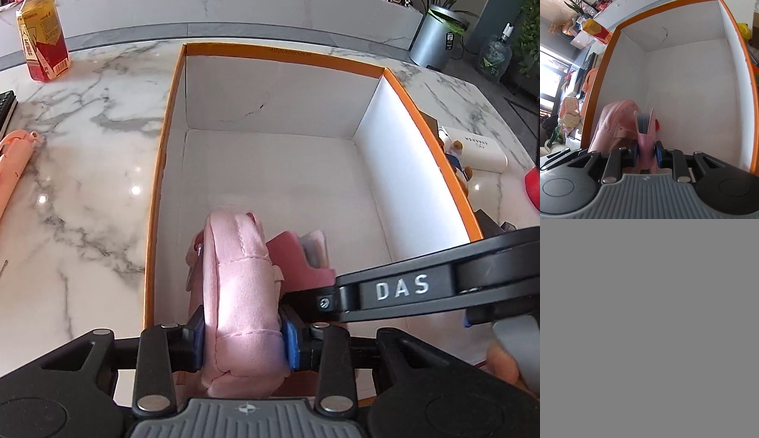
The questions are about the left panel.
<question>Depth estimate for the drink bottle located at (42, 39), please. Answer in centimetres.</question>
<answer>32.1 cm</answer>
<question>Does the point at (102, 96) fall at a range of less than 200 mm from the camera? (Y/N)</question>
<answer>N</answer>
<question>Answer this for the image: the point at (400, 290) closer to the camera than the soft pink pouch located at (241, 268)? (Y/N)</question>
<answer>Y</answer>
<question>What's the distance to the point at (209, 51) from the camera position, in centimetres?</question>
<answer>25.9 cm</answer>
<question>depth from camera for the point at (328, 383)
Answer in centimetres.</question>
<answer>6.6 cm</answer>
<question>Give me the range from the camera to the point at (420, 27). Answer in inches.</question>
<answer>62.8 in</answer>
